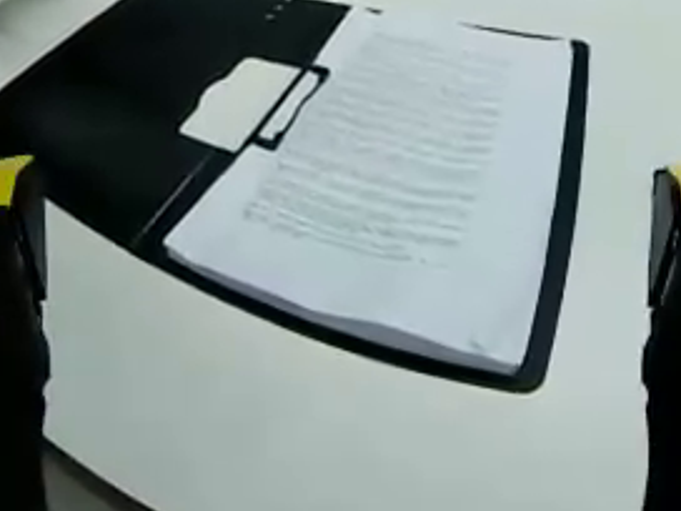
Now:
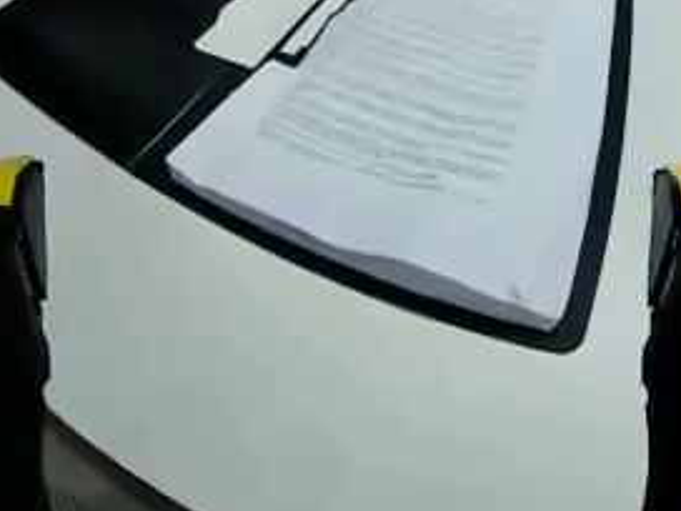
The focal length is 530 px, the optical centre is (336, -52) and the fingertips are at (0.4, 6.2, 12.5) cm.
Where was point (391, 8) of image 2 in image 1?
[359, 89]
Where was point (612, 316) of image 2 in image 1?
[568, 360]
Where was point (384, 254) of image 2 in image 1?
[360, 317]
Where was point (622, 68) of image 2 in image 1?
[577, 132]
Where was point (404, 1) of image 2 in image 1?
[371, 81]
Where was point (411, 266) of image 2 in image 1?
[384, 326]
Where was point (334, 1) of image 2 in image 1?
[306, 84]
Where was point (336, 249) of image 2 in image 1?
[319, 314]
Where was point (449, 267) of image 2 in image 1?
[417, 325]
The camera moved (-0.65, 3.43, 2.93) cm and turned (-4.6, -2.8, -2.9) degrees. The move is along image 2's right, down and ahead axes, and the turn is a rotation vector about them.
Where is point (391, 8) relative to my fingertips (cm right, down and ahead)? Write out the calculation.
In image 1: (359, 89)
Lens distortion: too large to triangulate
Estimated depth ≈ 37.9 cm
Right of the camera = (x - centre x) × depth / focal length = (391 - 336) × 37.9 / 530 = 3.9 cm
Down from the camera = (y - centre y) × depth / focal length = (8 - (-52)) × 37.9 / 530 = 4.3 cm
Offset = (right, down, depth) - fingertips = (3.9, 4.3, 37.9) - (0.4, 6.2, 12.5) = (3.5, -1.9, 25.4) cm
Between the fingers? no
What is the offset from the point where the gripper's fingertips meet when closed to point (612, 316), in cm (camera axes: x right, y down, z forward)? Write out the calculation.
In image 1: (568, 360)
Lens distortion: too large to triangulate
Estimated depth ≈ 17.4 cm
Right of the camera ≈ 12.6 cm
Down from the camera ≈ 16.8 cm
Offset = (right, down, depth) - fingertips = (12.6, 16.8, 17.4) - (0.4, 6.2, 12.5) = (12.2, 10.6, 4.9) cm
Between the fingers? no
